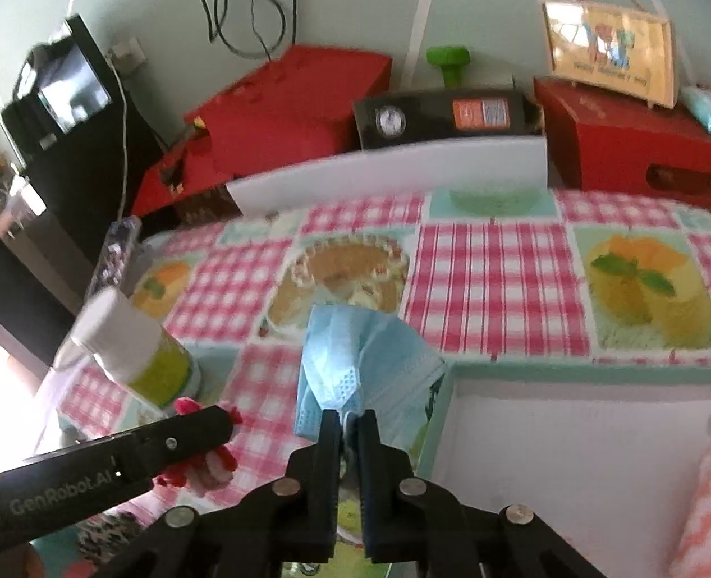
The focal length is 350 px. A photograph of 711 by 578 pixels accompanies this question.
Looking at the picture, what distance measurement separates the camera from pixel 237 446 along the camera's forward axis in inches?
7.80

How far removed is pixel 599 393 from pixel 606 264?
0.11 m

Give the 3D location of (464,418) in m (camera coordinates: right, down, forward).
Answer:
(0.058, 0.066, 0.165)

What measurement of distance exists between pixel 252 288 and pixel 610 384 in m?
0.29

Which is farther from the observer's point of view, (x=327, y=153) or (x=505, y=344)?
(x=327, y=153)

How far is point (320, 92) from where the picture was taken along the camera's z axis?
0.40 m

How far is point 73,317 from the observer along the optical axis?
0.60 meters

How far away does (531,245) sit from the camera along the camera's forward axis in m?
0.24

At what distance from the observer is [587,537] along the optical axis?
0.10m

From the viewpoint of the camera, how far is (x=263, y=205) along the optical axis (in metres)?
0.46

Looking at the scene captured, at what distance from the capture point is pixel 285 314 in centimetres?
27.0

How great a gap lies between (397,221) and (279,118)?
0.20 m

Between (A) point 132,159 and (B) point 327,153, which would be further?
(A) point 132,159

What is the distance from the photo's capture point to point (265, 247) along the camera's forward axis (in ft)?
1.13

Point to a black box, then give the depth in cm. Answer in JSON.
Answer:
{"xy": [444, 116], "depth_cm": 31.8}

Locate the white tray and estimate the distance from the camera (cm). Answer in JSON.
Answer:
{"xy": [534, 439], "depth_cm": 14.4}

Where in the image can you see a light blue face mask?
[360,354]

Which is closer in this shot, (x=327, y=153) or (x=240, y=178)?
(x=327, y=153)

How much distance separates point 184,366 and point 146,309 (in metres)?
0.17

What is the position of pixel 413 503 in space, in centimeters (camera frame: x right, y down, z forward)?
(1.3, 4.6, 6.4)
